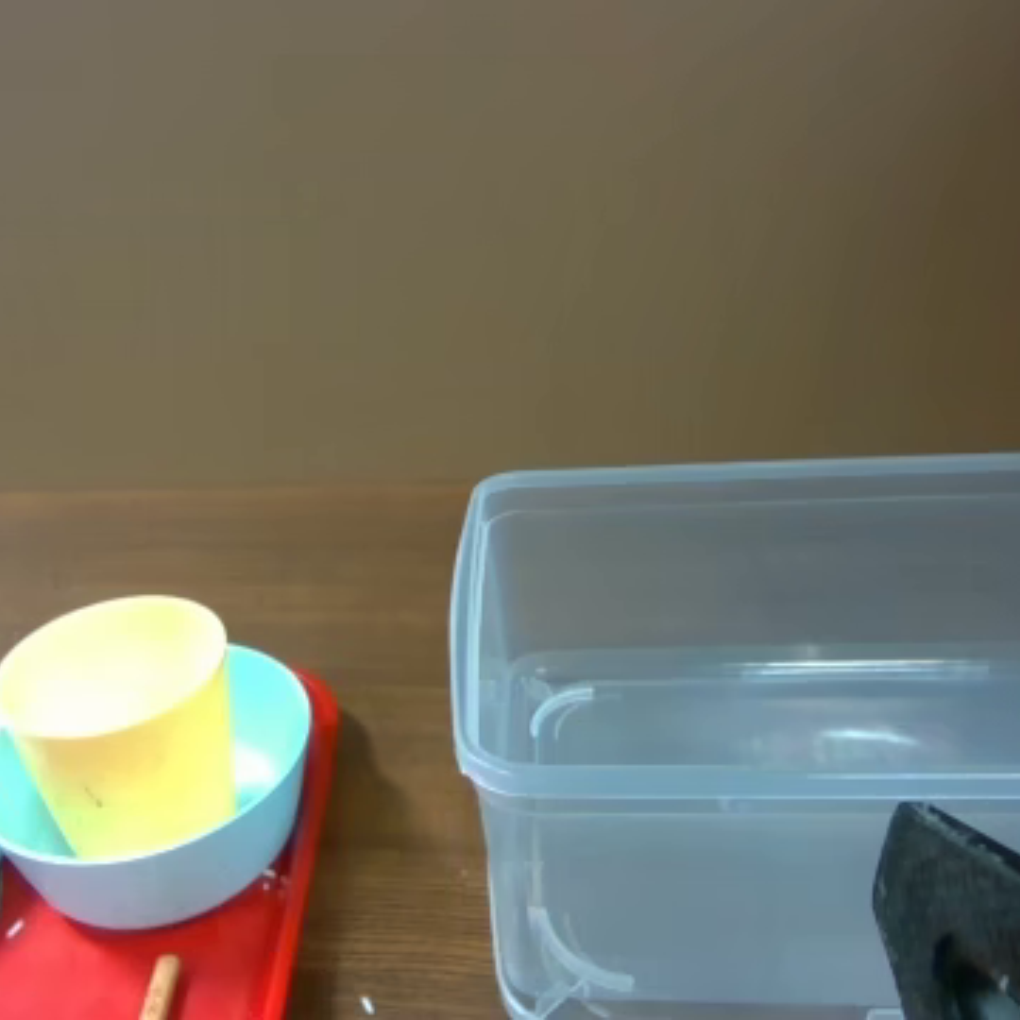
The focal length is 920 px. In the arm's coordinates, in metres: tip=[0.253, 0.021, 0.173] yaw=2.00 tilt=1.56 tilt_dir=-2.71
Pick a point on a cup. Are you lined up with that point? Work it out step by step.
Cup: at (109, 684)
Spot straight below the gripper: below the picture
Offset right in the picture ≈ -0.120 m
Offset up in the picture ≈ 0.185 m
Picture right, in the arm's axes = (cos(yaw), sin(yaw)) = (cos(2.00), sin(2.00)) = (-0.416, 0.909)
Picture up, in the arm's axes = (-sin(yaw), cos(yaw)) = (-0.909, -0.416)
Move = offset right × picture right + offset up × picture up = -0.120 × (-0.416, 0.909) + 0.185 × (-0.909, -0.416) = (-0.118, -0.186) m
Target = tip + move = (0.253, 0.021) + (-0.118, -0.186) = (0.135, -0.165) m
Distance to move = √((-0.118)² + (-0.186)²) = 0.220 m
Lined up (within 0.02 m)? 0.220 ≥ 0.02, so no
